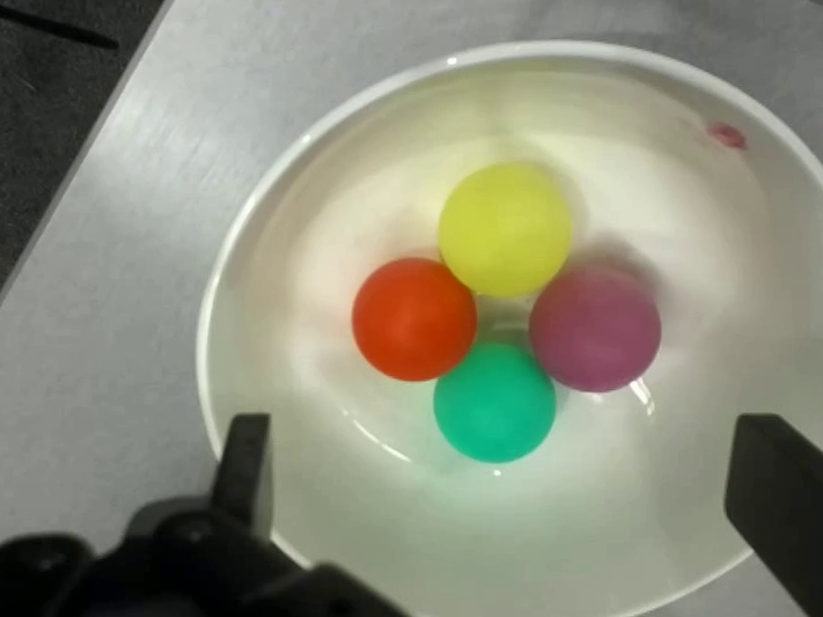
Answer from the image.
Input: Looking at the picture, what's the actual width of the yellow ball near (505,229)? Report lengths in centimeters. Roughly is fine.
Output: 4 centimeters
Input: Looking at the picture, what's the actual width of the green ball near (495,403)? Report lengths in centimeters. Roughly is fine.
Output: 4 centimeters
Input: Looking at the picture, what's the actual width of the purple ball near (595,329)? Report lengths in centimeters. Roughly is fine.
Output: 4 centimeters
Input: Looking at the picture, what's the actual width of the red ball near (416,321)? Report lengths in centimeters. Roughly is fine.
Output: 4 centimeters
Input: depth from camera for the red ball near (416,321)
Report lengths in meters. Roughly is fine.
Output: 0.26 meters
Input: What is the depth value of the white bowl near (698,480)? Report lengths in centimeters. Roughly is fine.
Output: 27 centimeters
